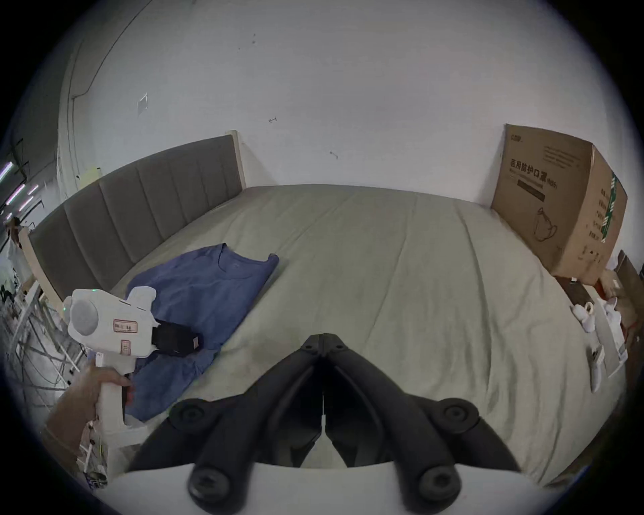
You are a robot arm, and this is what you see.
What is the distance between the camera and the spot at pixel (376,361)? (Unit: inches)
Answer:
9.7 inches
Depth estimate for the spot at pixel (403,242), please. (Unit: inches)
Answer:
19.3 inches
Is the camera closer to the spot at pixel (269,218) than to the spot at pixel (184,388)? Answer yes or no.
Answer:
no
Tell me the distance between the camera and the spot at pixel (154,230). (Unit: inches)
Answer:
22.0 inches
Tell me the distance between the camera and the spot at pixel (166,190). (Unit: inches)
Answer:
22.8 inches
Please tell me the depth of the spot at pixel (404,107) as seen from the camera. (Unit: inches)
Answer:
25.9 inches
